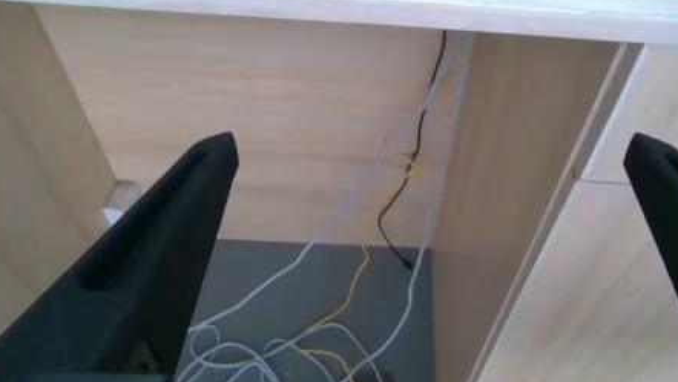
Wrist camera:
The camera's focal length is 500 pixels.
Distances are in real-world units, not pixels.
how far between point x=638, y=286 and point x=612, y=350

About 14 cm

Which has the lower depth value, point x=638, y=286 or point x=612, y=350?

Point x=638, y=286

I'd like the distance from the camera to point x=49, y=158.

About 99 cm

